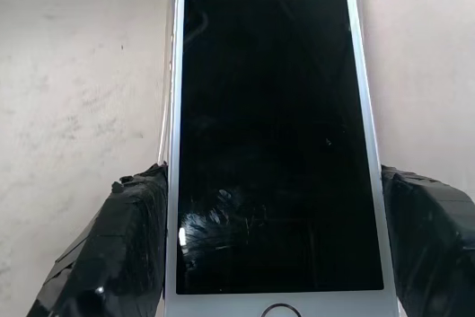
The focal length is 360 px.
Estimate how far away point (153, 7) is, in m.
0.119
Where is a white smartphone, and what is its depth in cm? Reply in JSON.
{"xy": [279, 265], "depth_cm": 8.6}
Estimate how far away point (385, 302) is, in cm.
8.2
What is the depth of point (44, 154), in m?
0.112
